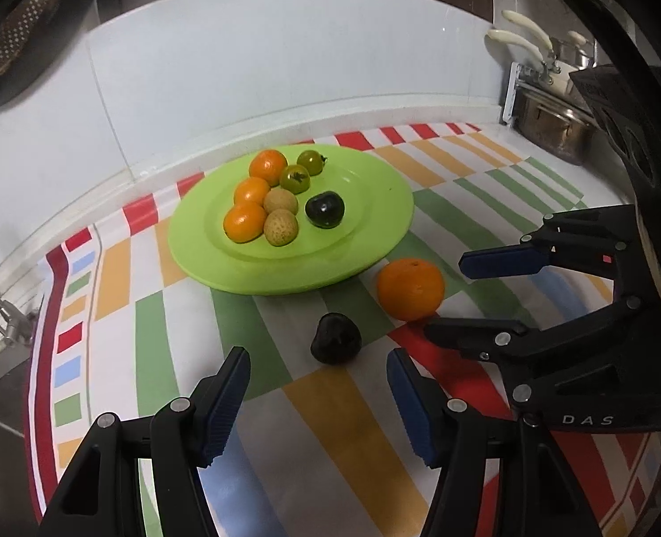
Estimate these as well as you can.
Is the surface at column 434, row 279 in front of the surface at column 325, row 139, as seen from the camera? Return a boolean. true
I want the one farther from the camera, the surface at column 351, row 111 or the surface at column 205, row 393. the surface at column 351, row 111
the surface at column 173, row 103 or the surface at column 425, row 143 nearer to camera the surface at column 173, row 103
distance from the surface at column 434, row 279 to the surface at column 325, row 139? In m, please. 0.261 m
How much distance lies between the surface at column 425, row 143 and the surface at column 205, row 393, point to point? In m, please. 0.402 m
